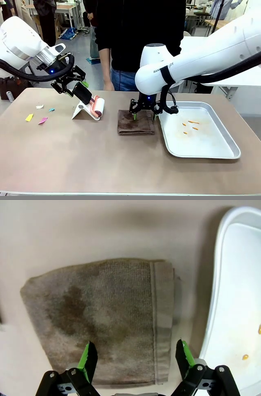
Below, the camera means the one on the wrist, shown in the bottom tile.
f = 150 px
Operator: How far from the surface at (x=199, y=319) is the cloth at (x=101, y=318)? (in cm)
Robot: That's roughly 11 centimetres.
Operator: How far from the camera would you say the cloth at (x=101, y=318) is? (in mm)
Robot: Its depth is about 150 millimetres.
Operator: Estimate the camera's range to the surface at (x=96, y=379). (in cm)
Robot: That's 19 centimetres.
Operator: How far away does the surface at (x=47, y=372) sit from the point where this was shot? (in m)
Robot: Close to 0.09 metres.
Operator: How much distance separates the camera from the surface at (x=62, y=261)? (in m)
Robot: The surface at (x=62, y=261) sits about 0.14 metres away.
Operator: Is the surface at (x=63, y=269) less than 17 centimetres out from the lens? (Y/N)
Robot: Y
